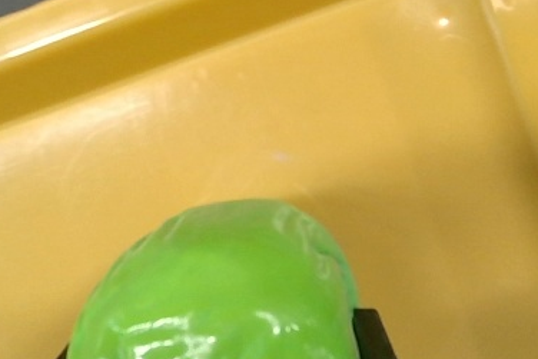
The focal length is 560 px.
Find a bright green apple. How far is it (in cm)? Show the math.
Location: (213, 351)
Edges: (69, 343), (356, 343)
Apparent size = 356 - 69 = 287 px
True size ≈ 5.9 cm
Distance = focal length × true size / apparent size = 560 × 5.9 / 287 = 11.5 cm
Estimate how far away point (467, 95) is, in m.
0.181
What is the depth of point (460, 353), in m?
0.182
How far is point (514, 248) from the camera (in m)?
0.181
